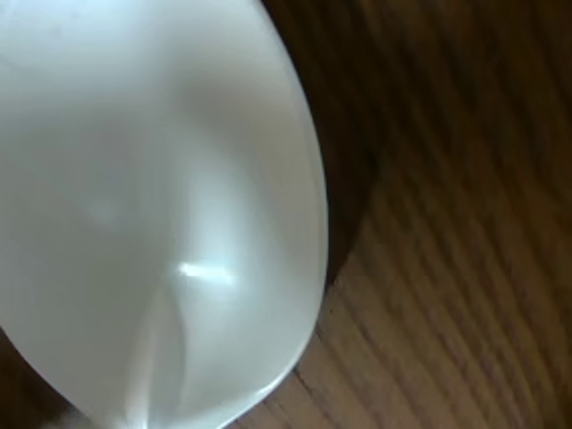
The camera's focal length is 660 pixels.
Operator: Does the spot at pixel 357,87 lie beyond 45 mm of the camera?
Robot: Yes
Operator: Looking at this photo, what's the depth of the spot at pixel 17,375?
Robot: 8.9 cm
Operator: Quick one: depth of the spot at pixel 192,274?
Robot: 7.2 cm
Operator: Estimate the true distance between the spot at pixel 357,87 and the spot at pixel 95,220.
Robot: 3.1 cm
